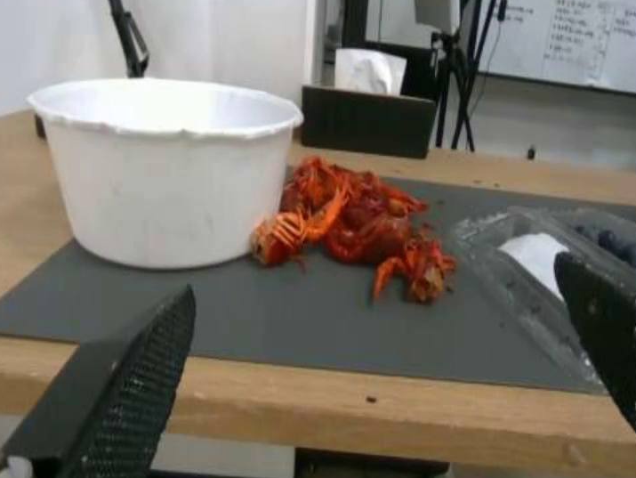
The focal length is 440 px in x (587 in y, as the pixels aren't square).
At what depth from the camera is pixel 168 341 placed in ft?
0.339

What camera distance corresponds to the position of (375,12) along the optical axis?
256.7 centimetres

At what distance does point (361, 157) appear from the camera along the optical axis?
72.0cm

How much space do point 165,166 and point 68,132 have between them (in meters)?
0.069

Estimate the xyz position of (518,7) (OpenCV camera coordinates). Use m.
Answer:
(1.113, -0.964, 2.364)

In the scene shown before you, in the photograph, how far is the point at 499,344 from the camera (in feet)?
0.993

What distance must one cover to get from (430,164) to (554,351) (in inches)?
18.19

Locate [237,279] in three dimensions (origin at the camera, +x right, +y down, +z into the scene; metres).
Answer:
(-0.063, 0.024, 0.345)

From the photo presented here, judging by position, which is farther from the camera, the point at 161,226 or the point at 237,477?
the point at 237,477

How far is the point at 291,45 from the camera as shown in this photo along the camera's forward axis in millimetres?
779

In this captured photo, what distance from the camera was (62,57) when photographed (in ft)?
2.694

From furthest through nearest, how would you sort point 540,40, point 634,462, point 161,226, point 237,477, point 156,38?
point 540,40
point 237,477
point 156,38
point 161,226
point 634,462

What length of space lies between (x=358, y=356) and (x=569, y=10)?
2700 mm

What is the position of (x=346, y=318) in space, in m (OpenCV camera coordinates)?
(0.021, 0.043, 0.314)

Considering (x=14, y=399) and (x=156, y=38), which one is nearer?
(x=14, y=399)

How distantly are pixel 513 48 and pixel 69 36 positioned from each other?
7.574 ft

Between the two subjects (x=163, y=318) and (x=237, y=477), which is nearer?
(x=163, y=318)

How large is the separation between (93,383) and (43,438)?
1.2 cm

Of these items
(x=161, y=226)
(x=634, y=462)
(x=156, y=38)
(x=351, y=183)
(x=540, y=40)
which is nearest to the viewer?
(x=634, y=462)

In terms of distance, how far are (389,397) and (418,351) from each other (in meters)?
0.049

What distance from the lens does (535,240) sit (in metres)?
0.388

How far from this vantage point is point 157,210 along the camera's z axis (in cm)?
32.6

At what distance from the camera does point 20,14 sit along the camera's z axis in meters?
0.802
